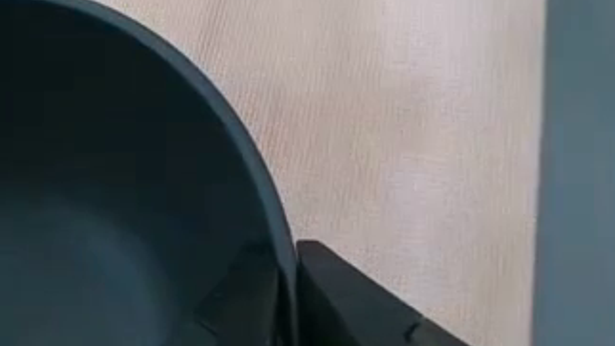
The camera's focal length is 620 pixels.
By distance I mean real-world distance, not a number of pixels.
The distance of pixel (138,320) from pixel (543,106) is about 13.6 centimetres.
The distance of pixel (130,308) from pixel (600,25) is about 16.8 centimetres.
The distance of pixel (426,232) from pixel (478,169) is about 2.5 centimetres.
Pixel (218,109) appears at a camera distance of 11.0 centimetres.
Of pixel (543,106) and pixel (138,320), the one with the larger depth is pixel (543,106).
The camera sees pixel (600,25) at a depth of 20.8 centimetres.
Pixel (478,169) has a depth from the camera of 19.0 centimetres.
